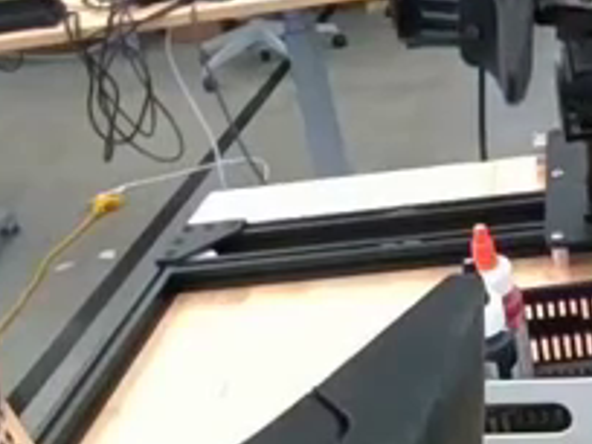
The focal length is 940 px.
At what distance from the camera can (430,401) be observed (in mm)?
75

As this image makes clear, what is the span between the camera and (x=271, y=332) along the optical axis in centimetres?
70.5

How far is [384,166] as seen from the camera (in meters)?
2.906

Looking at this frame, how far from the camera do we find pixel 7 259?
9.977ft

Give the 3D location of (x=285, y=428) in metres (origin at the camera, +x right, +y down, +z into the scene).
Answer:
(0.000, 0.015, 0.073)

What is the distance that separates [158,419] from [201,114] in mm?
3145

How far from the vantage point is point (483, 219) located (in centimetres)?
75.7

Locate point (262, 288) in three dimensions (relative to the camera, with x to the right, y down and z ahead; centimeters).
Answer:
(-2.2, 5.1, 76.3)

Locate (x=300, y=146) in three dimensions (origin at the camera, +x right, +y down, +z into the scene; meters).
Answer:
(0.027, -0.259, 3.266)

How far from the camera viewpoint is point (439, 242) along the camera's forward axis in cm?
73.4

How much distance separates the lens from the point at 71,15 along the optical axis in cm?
214.6

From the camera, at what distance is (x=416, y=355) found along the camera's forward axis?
8.4 cm

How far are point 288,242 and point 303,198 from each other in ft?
0.288

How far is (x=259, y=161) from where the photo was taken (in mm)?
3221

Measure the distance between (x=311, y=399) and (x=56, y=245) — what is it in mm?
3041
